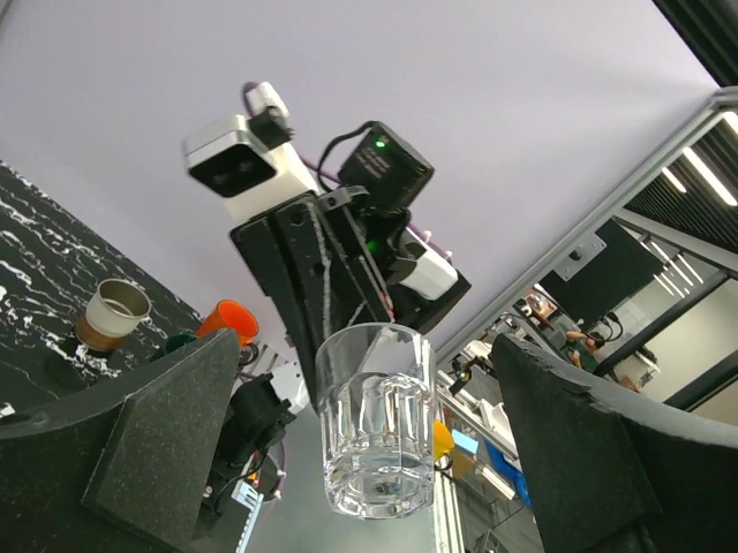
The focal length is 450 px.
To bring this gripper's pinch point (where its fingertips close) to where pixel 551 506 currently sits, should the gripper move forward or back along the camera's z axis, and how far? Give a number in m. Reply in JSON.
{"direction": "back", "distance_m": 0.046}

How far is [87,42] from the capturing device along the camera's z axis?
0.782m

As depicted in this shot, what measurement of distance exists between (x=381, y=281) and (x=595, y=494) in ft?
0.744

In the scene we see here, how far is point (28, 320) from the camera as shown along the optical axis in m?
0.611

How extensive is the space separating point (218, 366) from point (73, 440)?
2.45 inches

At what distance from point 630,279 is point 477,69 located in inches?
21.36

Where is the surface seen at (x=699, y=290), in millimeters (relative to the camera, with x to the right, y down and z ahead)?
(3861, 119, 5220)

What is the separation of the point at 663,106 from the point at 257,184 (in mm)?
794

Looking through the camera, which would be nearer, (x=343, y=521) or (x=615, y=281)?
(x=343, y=521)

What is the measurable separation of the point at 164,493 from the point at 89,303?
653 millimetres

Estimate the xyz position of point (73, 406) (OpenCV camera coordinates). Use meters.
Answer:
(-0.053, 0.022, 0.080)

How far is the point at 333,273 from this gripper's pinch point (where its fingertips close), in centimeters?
13.9

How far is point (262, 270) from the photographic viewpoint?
0.891 feet

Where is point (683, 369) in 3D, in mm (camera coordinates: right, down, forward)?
(3477, 985, 4945)

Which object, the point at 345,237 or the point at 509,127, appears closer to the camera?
the point at 345,237

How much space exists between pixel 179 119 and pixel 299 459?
2.132ft

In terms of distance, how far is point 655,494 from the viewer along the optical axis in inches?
2.60

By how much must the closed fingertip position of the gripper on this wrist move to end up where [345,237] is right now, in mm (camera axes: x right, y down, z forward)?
(-15, -48, 149)

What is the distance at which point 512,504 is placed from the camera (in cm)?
291.6

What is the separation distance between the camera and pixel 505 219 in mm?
848

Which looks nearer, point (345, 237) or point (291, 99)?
point (345, 237)

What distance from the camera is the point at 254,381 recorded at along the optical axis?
2.058 ft

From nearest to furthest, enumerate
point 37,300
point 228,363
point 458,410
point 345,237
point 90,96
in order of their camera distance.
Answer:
point 228,363
point 345,237
point 37,300
point 90,96
point 458,410

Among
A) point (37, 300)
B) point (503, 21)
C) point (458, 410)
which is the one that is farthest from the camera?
point (458, 410)

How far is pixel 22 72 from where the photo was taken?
804mm

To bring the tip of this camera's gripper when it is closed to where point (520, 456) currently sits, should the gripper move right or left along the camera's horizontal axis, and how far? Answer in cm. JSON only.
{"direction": "right", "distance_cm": 4.4}

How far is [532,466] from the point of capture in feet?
0.379
